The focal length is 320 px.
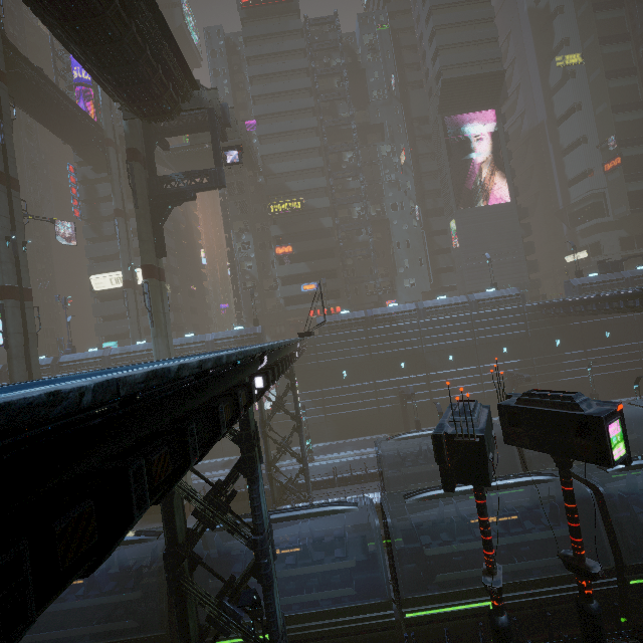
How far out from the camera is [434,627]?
39.0ft

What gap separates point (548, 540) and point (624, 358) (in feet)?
107

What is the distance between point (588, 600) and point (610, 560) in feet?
16.4

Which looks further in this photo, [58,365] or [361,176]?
[361,176]

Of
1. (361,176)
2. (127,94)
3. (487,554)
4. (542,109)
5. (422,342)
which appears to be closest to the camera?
(487,554)

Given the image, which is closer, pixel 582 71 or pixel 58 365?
pixel 58 365

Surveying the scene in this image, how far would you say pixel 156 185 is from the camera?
25312 millimetres

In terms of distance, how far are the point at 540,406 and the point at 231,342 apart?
32.4 metres

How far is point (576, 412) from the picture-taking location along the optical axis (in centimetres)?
808

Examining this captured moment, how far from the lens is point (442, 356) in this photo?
3641 cm

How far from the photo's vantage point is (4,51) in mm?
28969

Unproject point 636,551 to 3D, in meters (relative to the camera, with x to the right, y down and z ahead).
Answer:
(12.21, 8.90, 12.46)

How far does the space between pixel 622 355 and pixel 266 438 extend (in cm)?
4010

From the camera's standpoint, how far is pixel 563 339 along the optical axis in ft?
119

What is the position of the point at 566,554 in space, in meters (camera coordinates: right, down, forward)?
(6.89, 6.55, 9.05)

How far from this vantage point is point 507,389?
118ft

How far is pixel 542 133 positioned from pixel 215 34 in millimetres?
63581

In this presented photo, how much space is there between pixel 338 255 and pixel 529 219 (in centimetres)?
5221

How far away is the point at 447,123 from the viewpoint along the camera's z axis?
64.8 meters

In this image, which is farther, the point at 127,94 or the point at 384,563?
the point at 127,94

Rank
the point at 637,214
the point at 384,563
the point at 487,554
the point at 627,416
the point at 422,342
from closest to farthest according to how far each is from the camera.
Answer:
the point at 487,554, the point at 384,563, the point at 627,416, the point at 422,342, the point at 637,214

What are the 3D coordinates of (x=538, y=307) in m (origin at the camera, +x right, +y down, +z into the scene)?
(24.45, -1.53, 36.31)

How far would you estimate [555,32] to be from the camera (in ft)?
193
